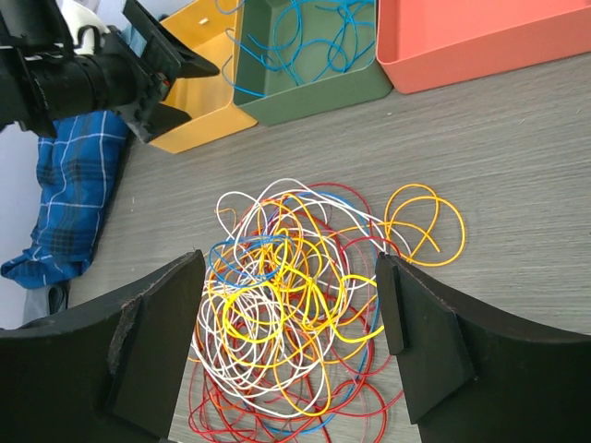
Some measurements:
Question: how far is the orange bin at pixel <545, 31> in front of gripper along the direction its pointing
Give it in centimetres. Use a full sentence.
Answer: Projected onto the approach axis, the distance from the fingertips to the orange bin at pixel <545, 31> comes to 21.1 centimetres.

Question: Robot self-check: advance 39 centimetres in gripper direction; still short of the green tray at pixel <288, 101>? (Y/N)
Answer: N

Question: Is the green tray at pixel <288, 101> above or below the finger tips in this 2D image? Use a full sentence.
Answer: The green tray at pixel <288, 101> appears above the finger tips in the 2D image.

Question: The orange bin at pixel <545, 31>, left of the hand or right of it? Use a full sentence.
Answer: Relative to the end effector, the orange bin at pixel <545, 31> falls on the right.

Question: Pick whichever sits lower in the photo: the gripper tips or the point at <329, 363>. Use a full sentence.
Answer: In the photo, the point at <329, 363> appears lower than the gripper tips.

